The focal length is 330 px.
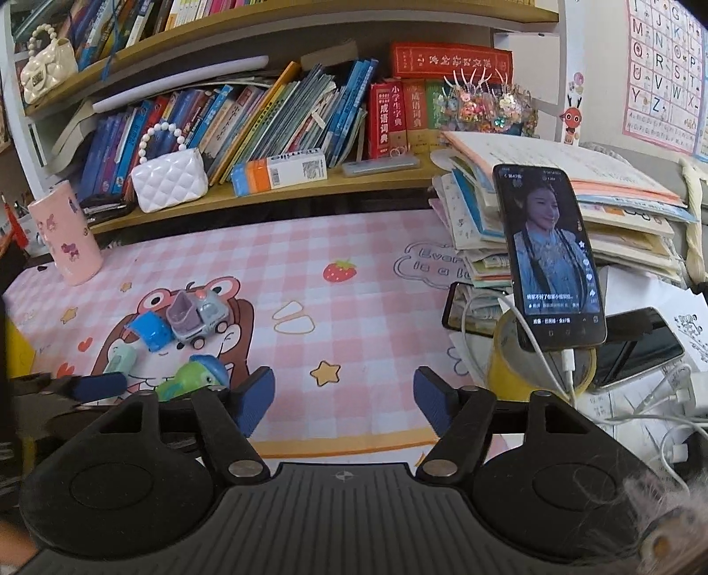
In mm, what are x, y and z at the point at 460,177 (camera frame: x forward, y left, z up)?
(370, -144, 143)

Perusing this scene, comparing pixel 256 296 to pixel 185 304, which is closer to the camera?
pixel 185 304

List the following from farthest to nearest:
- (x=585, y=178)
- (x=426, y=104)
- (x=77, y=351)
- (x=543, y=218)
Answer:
1. (x=426, y=104)
2. (x=77, y=351)
3. (x=585, y=178)
4. (x=543, y=218)

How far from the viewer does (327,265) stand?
0.39 metres

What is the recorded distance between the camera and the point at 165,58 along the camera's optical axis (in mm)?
392

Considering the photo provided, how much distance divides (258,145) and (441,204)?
308 mm

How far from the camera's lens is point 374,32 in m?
0.46

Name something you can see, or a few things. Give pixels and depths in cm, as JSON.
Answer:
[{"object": "yellow tape roll", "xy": [531, 367], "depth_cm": 20.0}, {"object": "dinosaur", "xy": [199, 375], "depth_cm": 23.3}, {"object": "propped phone", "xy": [548, 256], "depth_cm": 21.5}]

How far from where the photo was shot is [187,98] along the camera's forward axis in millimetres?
435

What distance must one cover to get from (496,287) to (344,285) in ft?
0.55

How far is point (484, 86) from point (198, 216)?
522mm

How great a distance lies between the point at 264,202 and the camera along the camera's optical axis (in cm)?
51.6

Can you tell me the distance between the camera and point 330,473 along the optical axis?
0.06m

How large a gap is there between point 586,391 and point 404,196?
398mm

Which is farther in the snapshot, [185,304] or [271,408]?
[185,304]

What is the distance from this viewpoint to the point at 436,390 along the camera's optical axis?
10.2cm

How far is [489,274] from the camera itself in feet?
1.05

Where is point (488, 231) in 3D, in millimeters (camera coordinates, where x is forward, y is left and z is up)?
(271, -130, 55)
